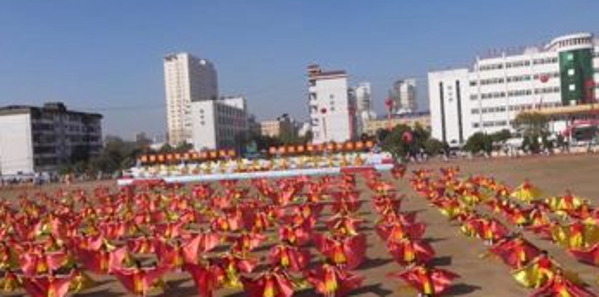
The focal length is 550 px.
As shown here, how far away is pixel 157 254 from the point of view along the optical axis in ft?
43.1

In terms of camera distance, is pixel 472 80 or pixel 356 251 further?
pixel 472 80

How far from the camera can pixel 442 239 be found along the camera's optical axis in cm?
1486

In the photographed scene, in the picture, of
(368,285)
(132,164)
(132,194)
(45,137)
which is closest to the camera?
(368,285)

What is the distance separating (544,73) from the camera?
236 feet

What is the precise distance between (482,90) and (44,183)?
54526 mm

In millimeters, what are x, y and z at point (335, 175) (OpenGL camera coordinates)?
(2424, -1806, -38155)

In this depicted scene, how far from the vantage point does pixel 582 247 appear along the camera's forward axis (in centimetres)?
1199

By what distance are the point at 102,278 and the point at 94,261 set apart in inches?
23.2

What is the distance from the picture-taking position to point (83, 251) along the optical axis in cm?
1245

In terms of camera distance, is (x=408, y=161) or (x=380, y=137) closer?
(x=408, y=161)

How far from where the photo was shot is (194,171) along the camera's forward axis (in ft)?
139

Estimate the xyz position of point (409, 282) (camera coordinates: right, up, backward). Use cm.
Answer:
(184, -225, -957)

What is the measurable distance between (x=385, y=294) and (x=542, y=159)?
117 feet

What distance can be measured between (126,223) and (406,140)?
42.3 m

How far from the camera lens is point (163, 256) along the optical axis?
41.0ft

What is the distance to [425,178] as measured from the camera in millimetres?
26397

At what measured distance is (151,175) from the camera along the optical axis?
4189 cm

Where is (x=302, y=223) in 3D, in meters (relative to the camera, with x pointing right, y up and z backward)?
(0.07, -2.02, -15.06)

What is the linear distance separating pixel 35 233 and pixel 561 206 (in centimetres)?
1624

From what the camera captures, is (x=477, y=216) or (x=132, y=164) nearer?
(x=477, y=216)

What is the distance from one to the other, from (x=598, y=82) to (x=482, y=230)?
2569 inches

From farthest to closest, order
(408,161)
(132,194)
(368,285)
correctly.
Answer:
(408,161)
(132,194)
(368,285)
